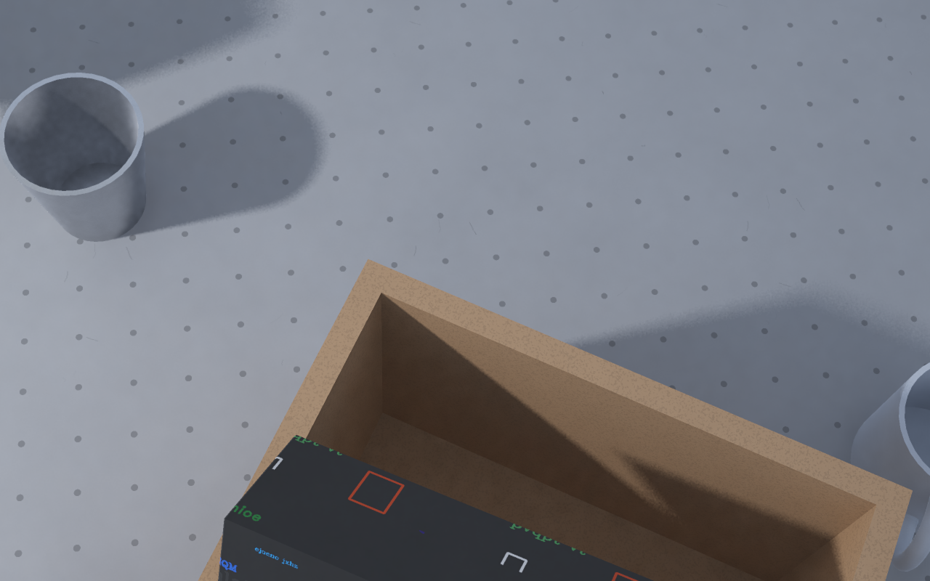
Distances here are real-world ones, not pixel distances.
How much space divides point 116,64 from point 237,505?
1.392 feet

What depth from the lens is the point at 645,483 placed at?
665 millimetres

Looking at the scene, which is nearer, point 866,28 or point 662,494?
point 662,494

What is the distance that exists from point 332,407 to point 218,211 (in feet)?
0.797

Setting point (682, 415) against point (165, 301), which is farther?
point (165, 301)

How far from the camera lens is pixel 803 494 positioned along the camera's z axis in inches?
23.28

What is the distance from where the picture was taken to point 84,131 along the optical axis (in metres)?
0.776

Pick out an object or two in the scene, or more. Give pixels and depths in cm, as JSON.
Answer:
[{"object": "cup", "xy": [79, 153], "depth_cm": 79.0}]

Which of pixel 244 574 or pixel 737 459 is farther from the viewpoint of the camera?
pixel 737 459

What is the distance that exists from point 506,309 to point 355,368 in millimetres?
188

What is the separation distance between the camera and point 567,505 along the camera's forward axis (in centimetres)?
73.1

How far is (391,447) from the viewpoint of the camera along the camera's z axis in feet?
2.425

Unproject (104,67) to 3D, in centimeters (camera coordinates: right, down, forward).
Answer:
(-22.8, -14.1, 83.4)

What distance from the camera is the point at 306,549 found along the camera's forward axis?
1.602 ft

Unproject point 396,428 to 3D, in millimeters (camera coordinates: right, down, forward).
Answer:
(-39, 78, 744)

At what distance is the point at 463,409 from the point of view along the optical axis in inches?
26.94

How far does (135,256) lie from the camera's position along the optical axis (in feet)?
2.564

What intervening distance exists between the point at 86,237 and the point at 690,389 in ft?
1.199
